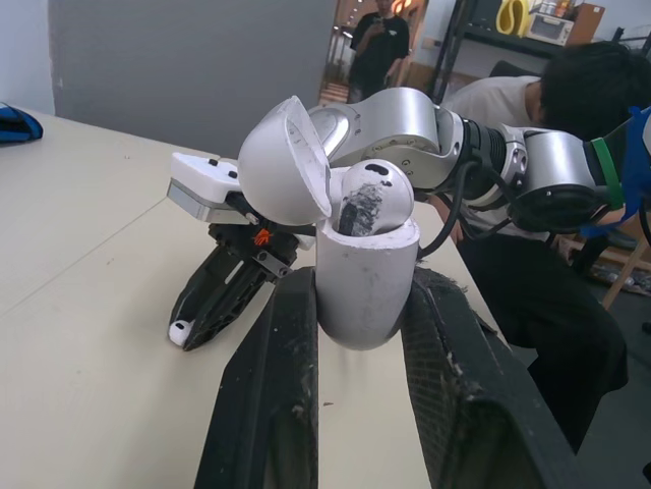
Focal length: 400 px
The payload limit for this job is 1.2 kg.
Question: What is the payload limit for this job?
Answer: The payload limit for this job is 1.2 kg.

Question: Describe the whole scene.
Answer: A dark gripper holds a rounded white case above a pale tabletop, with a silver and black robot arm behind it. One person with dark hair is bent over at the right, and another stands farther back. A grey panel and shelves with various items are also in the background.

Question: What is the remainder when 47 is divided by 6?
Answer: The remainder when 47 is divided by 6 is 5.

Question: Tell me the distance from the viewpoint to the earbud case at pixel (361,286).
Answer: 77 mm

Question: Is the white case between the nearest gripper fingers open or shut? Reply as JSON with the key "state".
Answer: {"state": "open"}

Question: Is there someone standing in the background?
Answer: Yes, a person in dark clothes is standing in the background.

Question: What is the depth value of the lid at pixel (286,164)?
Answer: 85 mm

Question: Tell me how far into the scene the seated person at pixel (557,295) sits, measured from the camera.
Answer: 968 mm

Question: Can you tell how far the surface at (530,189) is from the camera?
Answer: 296 mm

